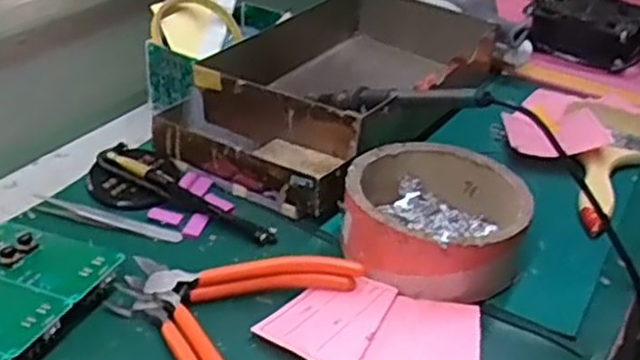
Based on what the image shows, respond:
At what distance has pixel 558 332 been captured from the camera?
0.459 meters

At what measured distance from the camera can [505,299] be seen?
1.580ft

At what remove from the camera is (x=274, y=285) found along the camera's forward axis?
46.5 cm

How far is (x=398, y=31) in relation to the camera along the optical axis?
2.454 feet

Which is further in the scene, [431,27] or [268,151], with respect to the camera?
[431,27]

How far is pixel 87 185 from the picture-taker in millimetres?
542

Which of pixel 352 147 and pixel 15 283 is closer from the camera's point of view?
pixel 15 283

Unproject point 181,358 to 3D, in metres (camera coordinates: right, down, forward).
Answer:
(-0.078, 0.101, 0.408)

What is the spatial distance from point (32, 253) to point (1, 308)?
5.3cm

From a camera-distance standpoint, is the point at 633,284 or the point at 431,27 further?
the point at 431,27

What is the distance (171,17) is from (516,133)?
0.322 m

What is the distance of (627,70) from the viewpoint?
0.786m

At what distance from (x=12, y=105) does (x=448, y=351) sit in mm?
486

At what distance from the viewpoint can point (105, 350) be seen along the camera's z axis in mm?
421

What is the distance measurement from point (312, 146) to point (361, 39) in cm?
25.2

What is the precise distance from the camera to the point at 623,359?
20.57 inches

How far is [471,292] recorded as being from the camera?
46.5 cm

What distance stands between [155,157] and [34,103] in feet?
0.656

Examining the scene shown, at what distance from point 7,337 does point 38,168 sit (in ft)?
0.657

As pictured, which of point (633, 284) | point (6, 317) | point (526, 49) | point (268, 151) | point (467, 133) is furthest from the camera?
point (526, 49)

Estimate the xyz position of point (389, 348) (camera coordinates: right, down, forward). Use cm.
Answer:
(4.0, 9.7, 42.1)

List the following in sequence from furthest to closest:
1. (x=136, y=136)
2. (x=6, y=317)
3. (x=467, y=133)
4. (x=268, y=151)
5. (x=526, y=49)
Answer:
(x=526, y=49) → (x=467, y=133) → (x=136, y=136) → (x=268, y=151) → (x=6, y=317)

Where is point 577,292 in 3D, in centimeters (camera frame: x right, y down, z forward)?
(17.2, 7.5, 49.4)
